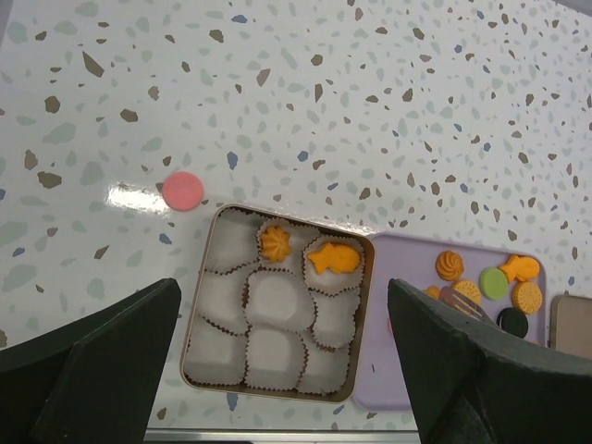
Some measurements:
Want the purple tray seen at (x=405, y=258) farther from the image centre? Push it from which side, right or left?
[A] right
[B] left
Answer: B
If arms enter from the left and right edges of the photo and the nearer arm always does the grasp, should the right arm take the pink disc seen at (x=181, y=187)?
[A] no
[B] yes
Answer: A
If only the left half of the picture were blacked out, would the pink disc be mostly blacked out too?
[A] no
[B] yes
Answer: B
